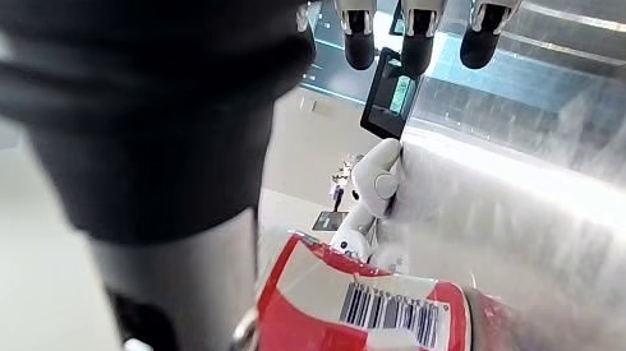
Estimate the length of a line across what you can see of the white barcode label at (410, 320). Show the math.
Physical size: about 4.6 cm
Opposite edges: (343, 305), (449, 329)
Size in the image = sqrt((449 - 343)^2 + (329 - 305)^2) = 109 px
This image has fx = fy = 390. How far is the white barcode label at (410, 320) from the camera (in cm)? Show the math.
Distance from the camera = focal length * physical size / size in the image = 390 * 4.6 / 109 = 16.5 cm
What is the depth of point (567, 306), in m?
0.12
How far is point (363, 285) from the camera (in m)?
0.18
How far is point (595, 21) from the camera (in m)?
0.16
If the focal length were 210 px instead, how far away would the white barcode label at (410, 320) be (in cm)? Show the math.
Distance from the camera = focal length * physical size / size in the image = 210 * 4.6 / 109 = 8.9 cm
